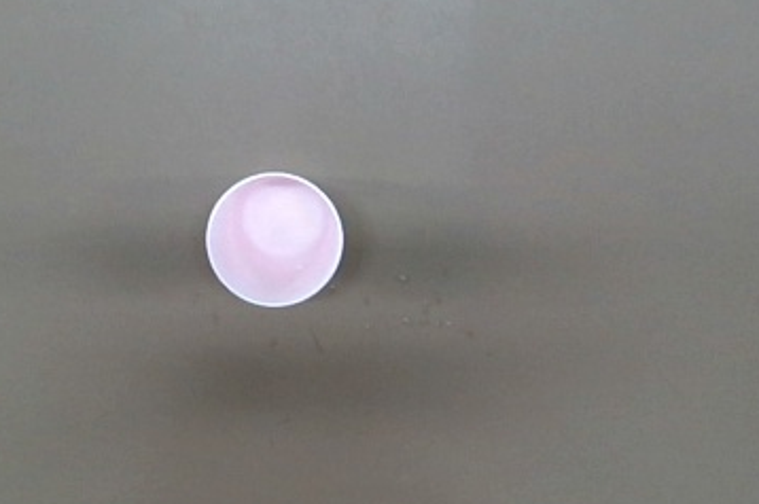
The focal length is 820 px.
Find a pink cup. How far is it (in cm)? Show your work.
Location: (274, 227)
Endpoints: (227, 192), (321, 286)
Size in pixels = sqrt((321 - 227)**2 + (286 - 192)**2) = 133 px
Real size ~ 8.0 cm
Distance = focal length * real size / size in pixels = 820 * 8.0 / 133 = 49.3 cm
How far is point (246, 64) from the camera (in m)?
0.521
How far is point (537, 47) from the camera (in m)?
0.520
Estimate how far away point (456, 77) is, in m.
0.523
